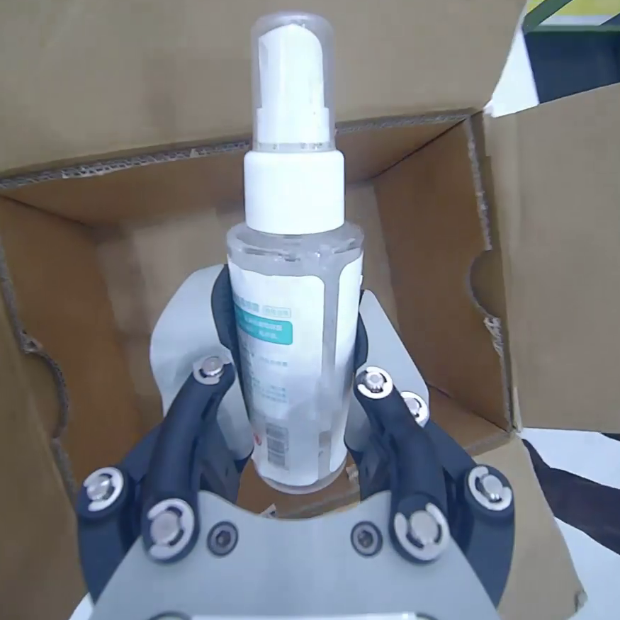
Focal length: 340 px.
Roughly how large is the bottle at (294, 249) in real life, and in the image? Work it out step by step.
Actual size ≈ 15.5 cm
Edges: (294, 13), (294, 492)
Size in pixels = 492 - 13 = 479 px
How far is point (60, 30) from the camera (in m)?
0.12
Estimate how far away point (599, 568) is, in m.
1.31
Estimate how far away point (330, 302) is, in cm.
9.9
